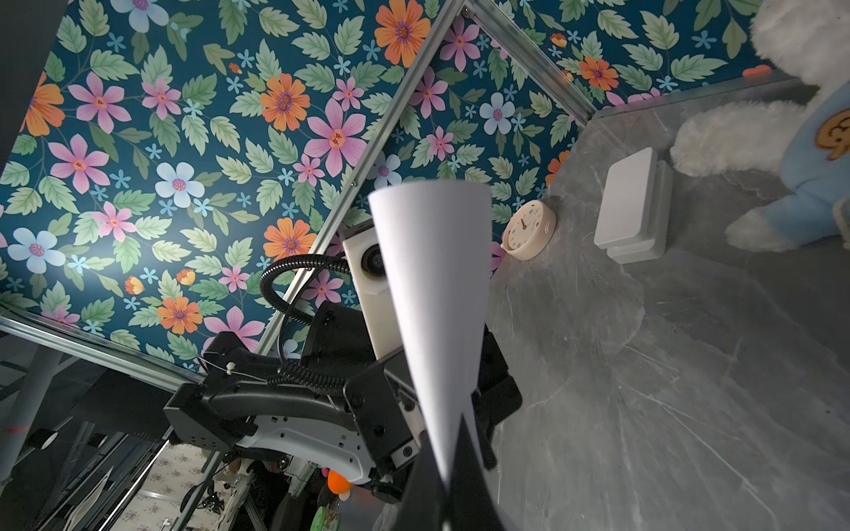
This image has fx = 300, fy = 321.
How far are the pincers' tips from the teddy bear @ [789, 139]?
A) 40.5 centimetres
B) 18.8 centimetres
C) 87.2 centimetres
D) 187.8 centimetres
A

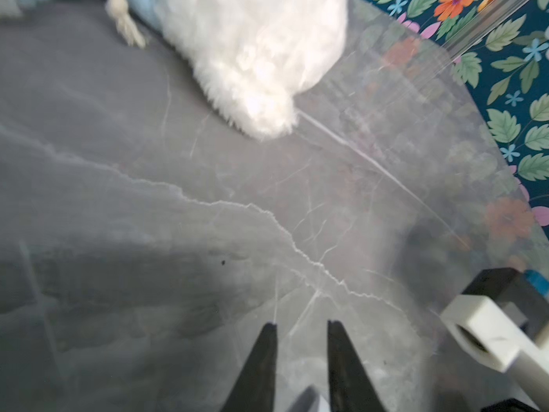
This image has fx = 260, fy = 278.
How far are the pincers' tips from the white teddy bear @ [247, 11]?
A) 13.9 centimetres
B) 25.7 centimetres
A

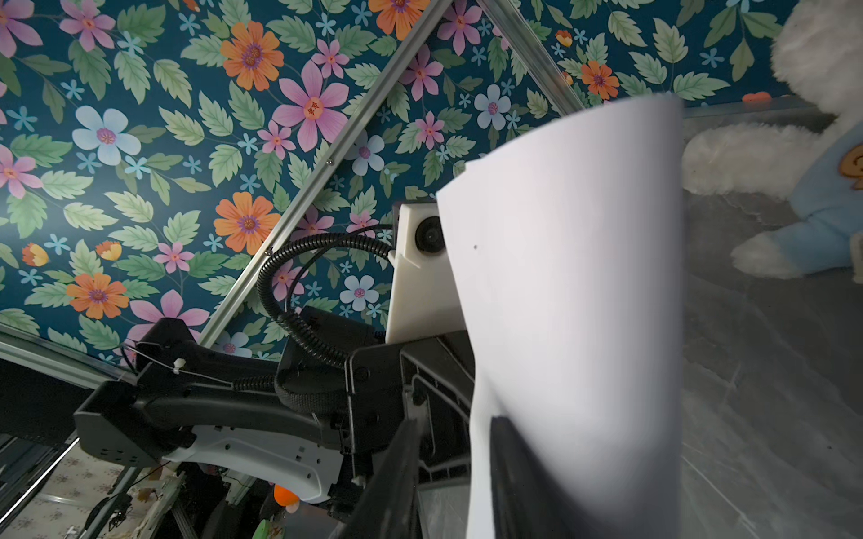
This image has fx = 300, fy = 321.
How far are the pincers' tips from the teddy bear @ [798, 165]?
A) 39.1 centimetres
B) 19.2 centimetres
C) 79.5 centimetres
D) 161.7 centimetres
A

